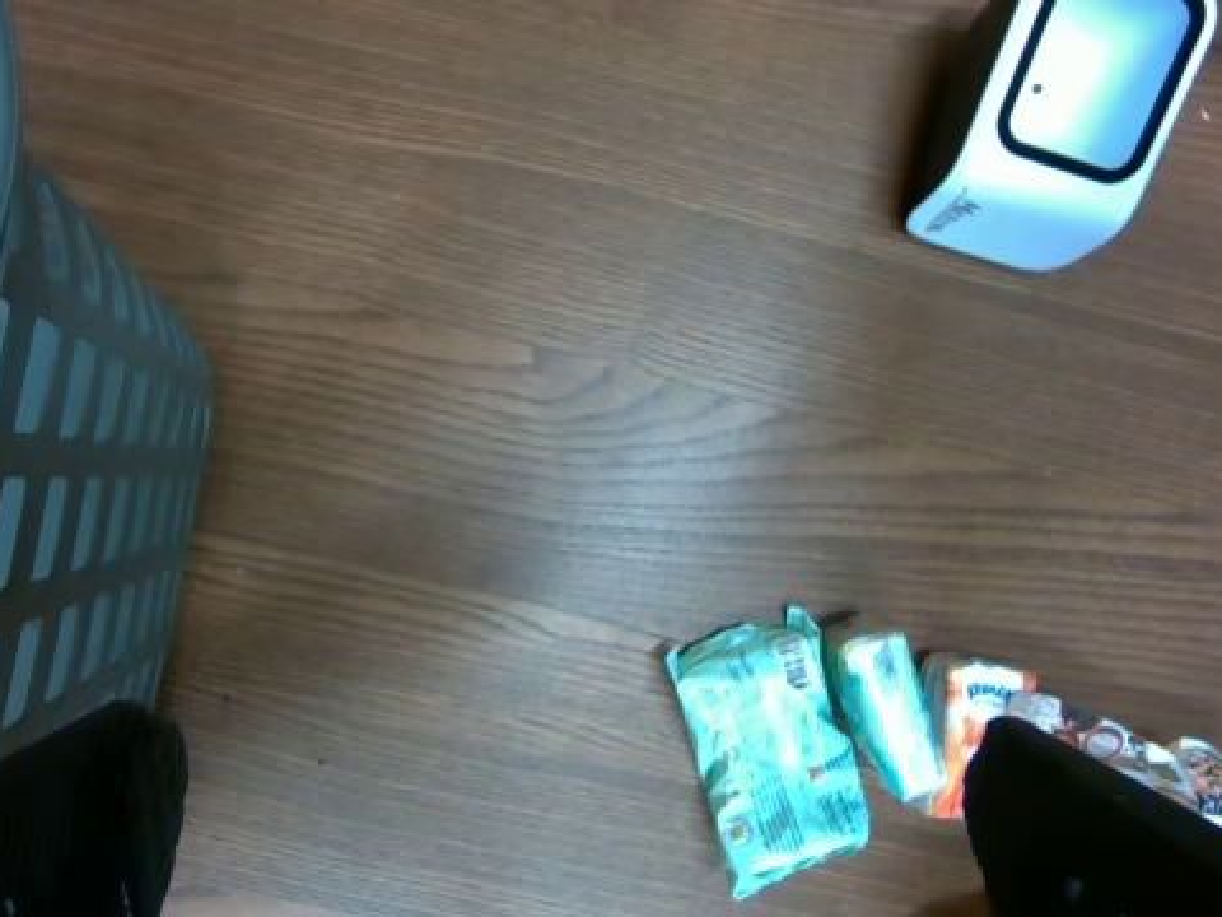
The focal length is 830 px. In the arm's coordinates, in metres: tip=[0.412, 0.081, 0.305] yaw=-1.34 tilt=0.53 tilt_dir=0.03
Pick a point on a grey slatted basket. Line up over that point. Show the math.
Grey slatted basket: at (49, 472)
Where the gripper would land: (489, 566)
Gap right in the picture ≈ -0.113 m
Gap up in the picture ≈ 0.036 m
Picture right, in the arm's axes = (cos(yaw), sin(yaw)) = (cos(-1.34), sin(-1.34)) = (0.229, -0.973)
Picture up, in the arm's axes = (-sin(yaw), cos(yaw)) = (0.973, 0.229)
Move = gap right × picture right + gap up × picture up = -0.113 × (0.229, -0.973) + 0.036 × (0.973, 0.229) = (0.009, 0.118) m
Target = tip + move = (0.412, 0.081) + (0.009, 0.118) = (0.421, 0.199) m
Length of the move = √(0.009² + 0.118²) = 0.118 m
Already lined up (within 0.02 m)? 0.118 ≥ 0.02, so no
